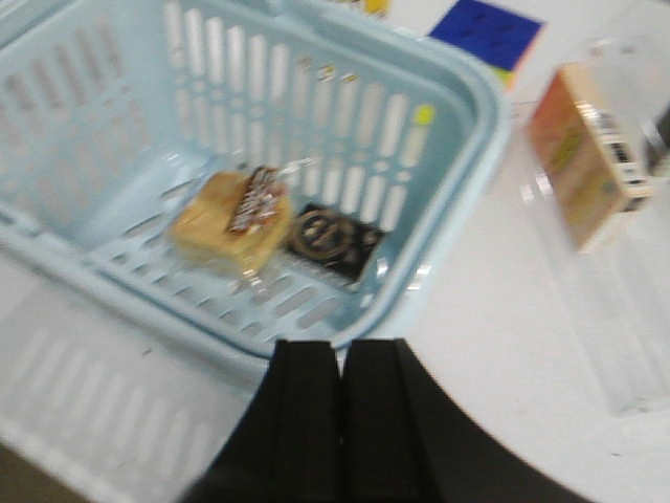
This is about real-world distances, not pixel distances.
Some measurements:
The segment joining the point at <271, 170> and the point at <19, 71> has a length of 7.1in.
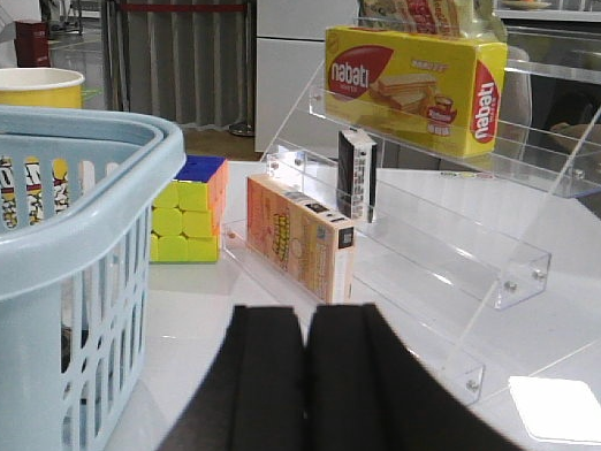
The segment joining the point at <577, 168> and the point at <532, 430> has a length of 7.0in.
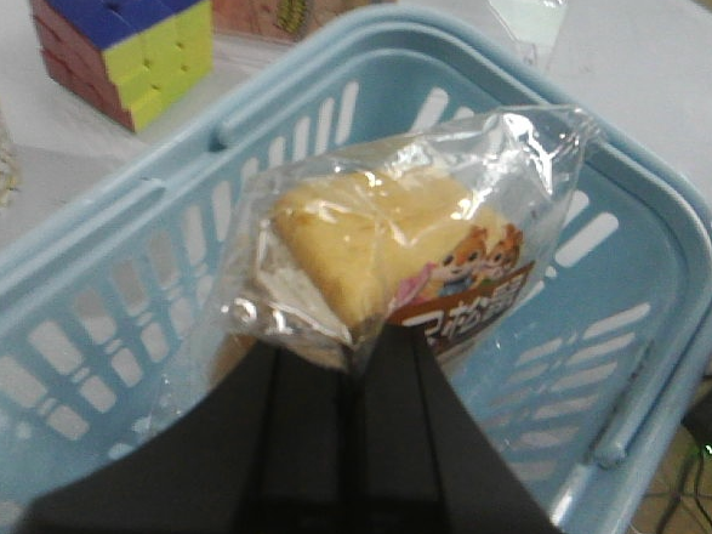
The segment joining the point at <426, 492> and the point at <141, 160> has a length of 7.9in.
